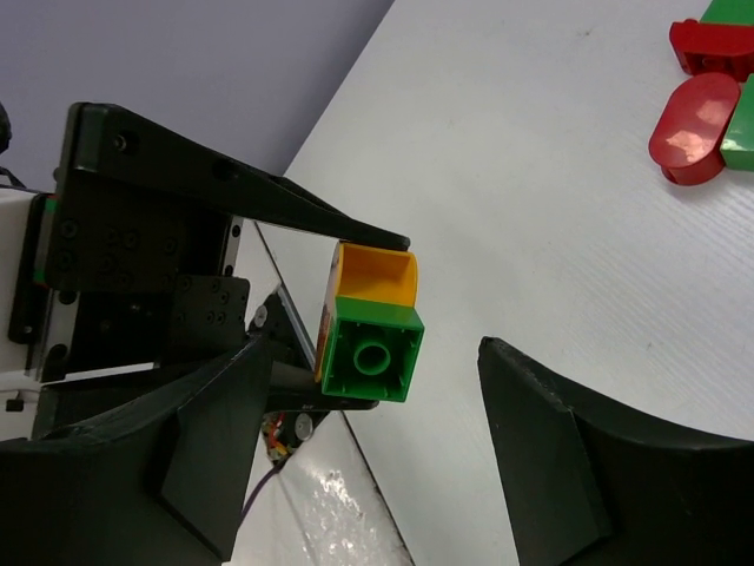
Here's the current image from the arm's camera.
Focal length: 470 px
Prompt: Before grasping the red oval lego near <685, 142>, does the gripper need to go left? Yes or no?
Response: no

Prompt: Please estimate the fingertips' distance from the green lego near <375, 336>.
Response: approx. 0.7 inches

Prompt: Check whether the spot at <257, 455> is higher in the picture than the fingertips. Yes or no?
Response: no

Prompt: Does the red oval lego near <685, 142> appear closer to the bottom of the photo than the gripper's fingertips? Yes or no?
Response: no

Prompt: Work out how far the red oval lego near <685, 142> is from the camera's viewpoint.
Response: approx. 11.3 inches

